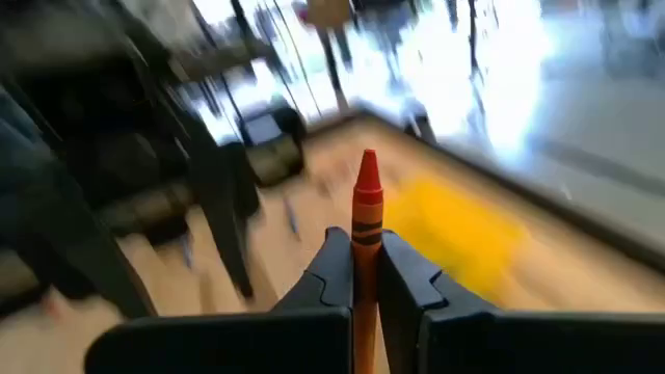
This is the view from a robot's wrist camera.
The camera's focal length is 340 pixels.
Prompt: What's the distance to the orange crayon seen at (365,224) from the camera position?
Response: roughly 3.4 in

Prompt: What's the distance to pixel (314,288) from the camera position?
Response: roughly 2.7 in

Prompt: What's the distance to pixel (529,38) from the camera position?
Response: roughly 134.2 in

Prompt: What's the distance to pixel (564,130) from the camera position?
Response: roughly 80.9 in

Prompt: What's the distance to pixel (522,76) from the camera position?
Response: roughly 110.4 in

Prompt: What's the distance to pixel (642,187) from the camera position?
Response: roughly 60.9 in

